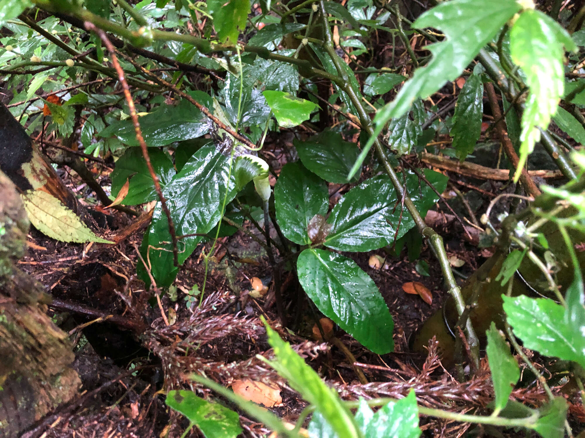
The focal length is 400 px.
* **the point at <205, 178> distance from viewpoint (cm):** 43.4
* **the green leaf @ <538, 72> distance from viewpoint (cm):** 20.3
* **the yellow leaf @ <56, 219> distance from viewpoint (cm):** 34.7
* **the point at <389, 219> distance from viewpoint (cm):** 49.5
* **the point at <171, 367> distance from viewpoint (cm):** 33.1
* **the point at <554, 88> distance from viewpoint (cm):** 20.4
